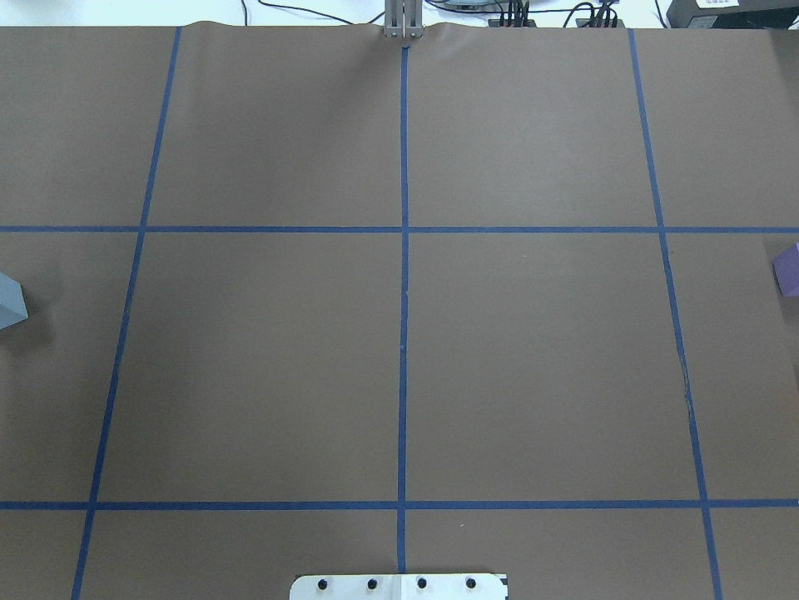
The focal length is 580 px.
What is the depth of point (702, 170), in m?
0.940
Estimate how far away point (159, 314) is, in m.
0.851
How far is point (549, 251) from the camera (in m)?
0.893
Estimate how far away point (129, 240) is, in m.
0.890
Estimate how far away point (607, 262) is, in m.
0.889
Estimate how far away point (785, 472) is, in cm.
78.4
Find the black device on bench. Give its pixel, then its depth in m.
(781, 14), 1.133 m
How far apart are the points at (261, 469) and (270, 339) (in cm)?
18.1
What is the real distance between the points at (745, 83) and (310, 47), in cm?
76.8
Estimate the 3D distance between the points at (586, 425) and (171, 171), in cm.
74.8
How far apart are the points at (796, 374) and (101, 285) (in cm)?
101.9
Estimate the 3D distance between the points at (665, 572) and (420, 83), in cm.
82.7
